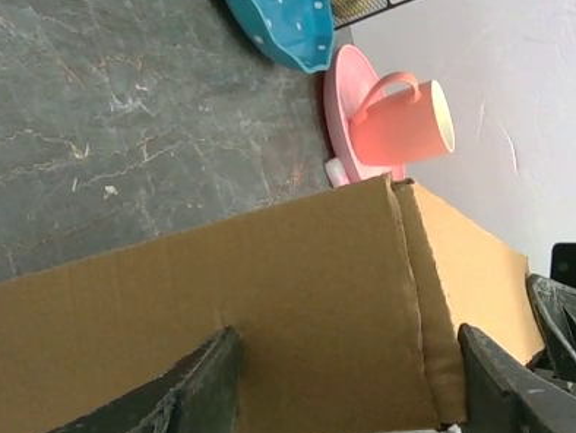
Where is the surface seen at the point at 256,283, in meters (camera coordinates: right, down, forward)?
(-0.008, 0.017, 0.149)

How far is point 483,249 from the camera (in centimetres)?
23.4

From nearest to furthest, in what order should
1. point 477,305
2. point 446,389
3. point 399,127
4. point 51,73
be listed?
point 446,389 → point 477,305 → point 51,73 → point 399,127

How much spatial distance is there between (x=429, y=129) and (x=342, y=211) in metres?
0.488

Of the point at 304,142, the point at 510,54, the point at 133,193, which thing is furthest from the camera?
the point at 510,54

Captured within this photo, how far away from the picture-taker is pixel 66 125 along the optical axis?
0.297 meters

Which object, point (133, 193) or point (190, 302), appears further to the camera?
point (133, 193)

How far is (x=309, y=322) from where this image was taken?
0.464 feet

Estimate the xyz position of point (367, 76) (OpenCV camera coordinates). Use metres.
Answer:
(0.096, -0.166, 0.694)

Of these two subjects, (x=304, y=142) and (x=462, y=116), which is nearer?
(x=304, y=142)

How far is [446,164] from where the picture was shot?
29.87 inches

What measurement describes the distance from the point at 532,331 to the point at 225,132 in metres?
0.252

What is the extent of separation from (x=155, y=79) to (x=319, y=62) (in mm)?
203

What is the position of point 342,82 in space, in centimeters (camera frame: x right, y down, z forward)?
(6.2, -14.7, 64.4)

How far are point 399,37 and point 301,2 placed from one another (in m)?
0.264

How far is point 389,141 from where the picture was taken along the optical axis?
0.630 metres

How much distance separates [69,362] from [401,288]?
0.335 ft

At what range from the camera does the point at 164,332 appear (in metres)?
0.159

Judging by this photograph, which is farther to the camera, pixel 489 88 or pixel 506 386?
pixel 489 88

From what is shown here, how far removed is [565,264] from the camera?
1.501 ft

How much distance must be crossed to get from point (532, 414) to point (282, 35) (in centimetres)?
45.7

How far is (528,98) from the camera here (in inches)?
28.10

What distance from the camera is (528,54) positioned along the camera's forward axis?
712mm
